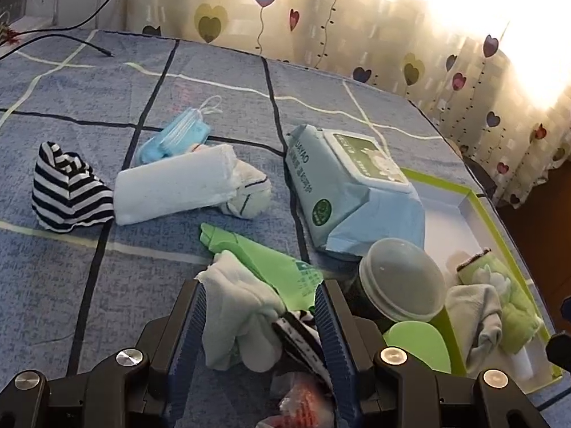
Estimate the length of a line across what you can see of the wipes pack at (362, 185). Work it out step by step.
Physical size ≈ 10.2 cm
Edge pixels: (298, 198), (406, 177)
Apparent size = √((406 − 298)² + (198 − 177)²) = 110 px
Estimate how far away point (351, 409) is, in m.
0.070
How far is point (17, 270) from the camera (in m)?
0.206
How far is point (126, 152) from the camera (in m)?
0.326
